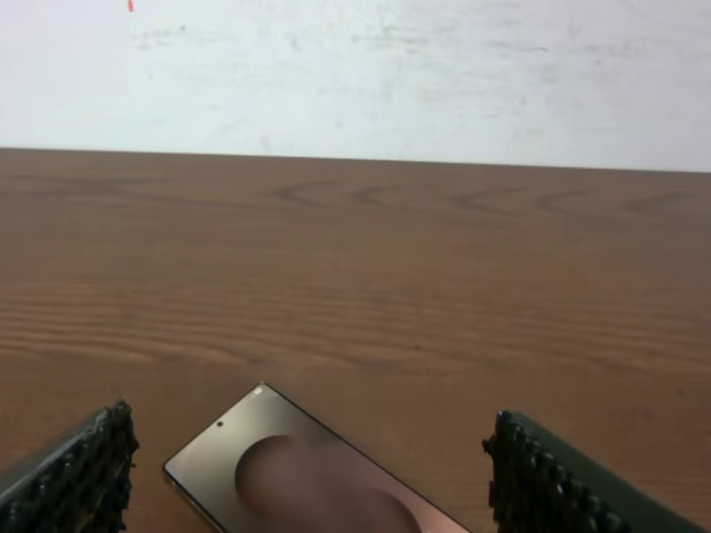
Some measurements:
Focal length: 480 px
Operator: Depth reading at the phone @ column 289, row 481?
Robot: 24.3 cm
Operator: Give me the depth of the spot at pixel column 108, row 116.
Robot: 55.6 cm
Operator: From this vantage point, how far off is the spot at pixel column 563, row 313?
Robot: 39.1 cm
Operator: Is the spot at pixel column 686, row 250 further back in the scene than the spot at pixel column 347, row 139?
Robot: no
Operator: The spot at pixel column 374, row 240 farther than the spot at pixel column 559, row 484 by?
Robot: 38.3 cm
